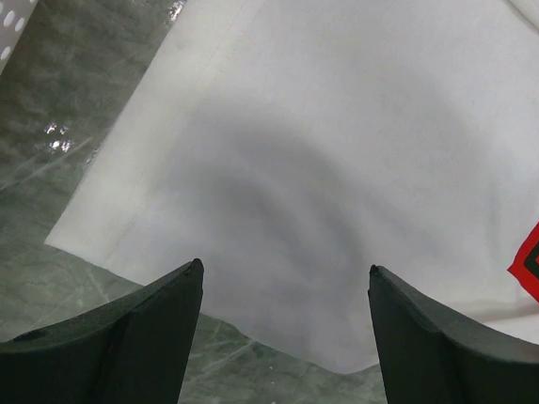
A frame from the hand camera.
Question: How much do the fingers need to go left or right to get in line with the white cloth seen at (297,145)?
Answer: Right 0.4 cm.

Question: What is the depth gap between the gripper fingertips and the white cloth seen at (297,145), along the approach direction only?
Answer: 6.1 cm.

